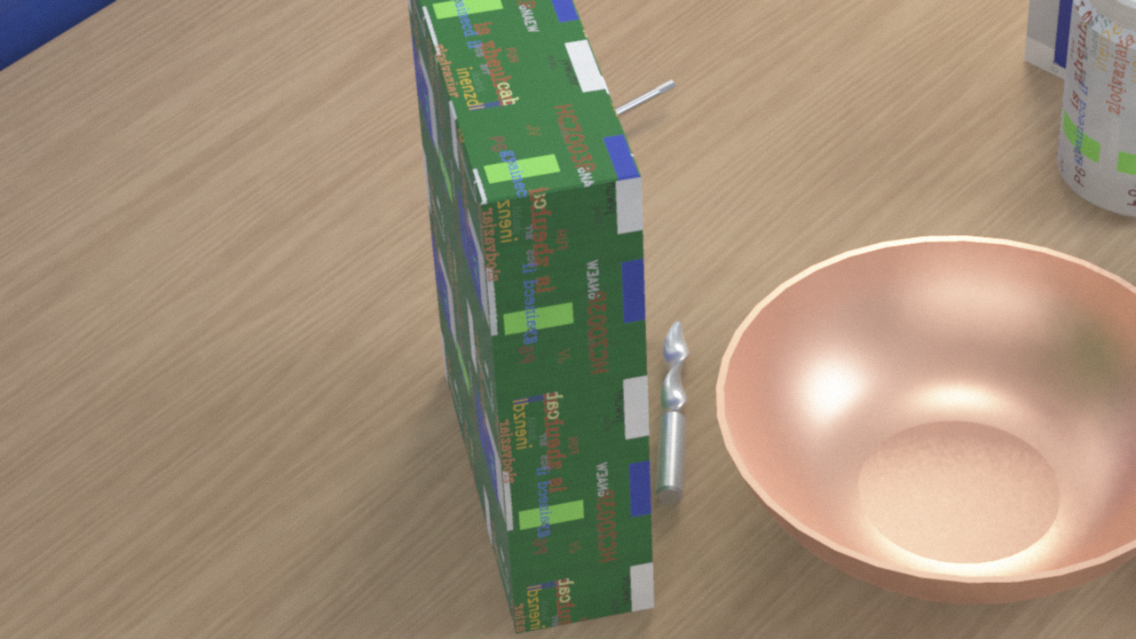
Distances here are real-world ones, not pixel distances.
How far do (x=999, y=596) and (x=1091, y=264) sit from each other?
0.178 metres

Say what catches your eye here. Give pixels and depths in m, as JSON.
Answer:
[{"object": "bowl", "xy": [943, 416], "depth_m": 1.101}]

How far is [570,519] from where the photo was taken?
0.991 m

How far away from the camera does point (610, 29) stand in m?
1.322

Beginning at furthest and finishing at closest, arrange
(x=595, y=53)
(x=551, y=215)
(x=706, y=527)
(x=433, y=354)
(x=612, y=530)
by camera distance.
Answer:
(x=595, y=53)
(x=433, y=354)
(x=706, y=527)
(x=612, y=530)
(x=551, y=215)

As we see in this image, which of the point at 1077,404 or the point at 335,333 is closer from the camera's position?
the point at 1077,404

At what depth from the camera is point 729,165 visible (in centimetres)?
123.8

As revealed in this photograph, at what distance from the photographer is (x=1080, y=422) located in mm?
1086

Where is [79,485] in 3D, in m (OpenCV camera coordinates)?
(-0.202, 0.069, 1.098)

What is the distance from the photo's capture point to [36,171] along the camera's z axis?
1256 mm

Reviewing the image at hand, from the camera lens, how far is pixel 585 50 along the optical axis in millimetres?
943

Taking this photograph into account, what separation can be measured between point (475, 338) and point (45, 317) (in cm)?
27.9

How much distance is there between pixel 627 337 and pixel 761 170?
0.314 meters

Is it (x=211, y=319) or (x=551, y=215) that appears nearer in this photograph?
(x=551, y=215)

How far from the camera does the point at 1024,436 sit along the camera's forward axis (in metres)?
1.090

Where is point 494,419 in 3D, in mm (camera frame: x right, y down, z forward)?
(-27, 36, 962)

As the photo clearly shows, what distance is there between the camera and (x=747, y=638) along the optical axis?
1.021 m

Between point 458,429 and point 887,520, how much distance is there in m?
0.186
